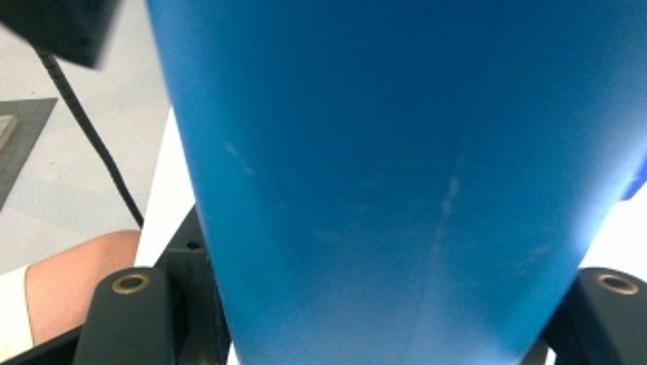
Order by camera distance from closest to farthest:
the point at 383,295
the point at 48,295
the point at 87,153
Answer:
the point at 383,295 < the point at 48,295 < the point at 87,153

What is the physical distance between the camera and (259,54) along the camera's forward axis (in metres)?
0.035

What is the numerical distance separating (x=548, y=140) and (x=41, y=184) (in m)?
0.743

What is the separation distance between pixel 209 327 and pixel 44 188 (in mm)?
676

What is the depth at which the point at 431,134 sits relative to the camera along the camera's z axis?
0.127 ft

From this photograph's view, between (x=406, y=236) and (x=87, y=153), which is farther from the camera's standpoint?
(x=87, y=153)

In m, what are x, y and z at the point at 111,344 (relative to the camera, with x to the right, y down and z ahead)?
(-0.030, 0.023, 0.057)

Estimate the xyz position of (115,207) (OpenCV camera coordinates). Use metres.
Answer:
(-0.309, 0.037, 0.603)

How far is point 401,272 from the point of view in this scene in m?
0.051

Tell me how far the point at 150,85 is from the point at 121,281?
82.4 centimetres

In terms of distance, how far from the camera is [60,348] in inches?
2.65

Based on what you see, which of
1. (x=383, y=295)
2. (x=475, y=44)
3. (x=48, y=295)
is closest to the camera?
(x=475, y=44)

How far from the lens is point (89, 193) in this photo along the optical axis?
2.023ft

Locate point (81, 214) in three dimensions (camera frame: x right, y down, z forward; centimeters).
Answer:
(-35.5, 4.8, 59.0)

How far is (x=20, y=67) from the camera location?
0.754 metres

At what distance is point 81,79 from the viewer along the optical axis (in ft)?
2.669

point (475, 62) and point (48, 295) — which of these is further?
point (48, 295)

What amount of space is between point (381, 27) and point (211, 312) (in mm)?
65

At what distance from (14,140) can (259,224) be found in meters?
0.820

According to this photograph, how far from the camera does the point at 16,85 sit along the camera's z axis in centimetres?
73.1

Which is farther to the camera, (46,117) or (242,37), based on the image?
(46,117)

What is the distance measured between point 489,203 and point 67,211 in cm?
67.5

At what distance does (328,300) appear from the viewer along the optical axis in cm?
5.5
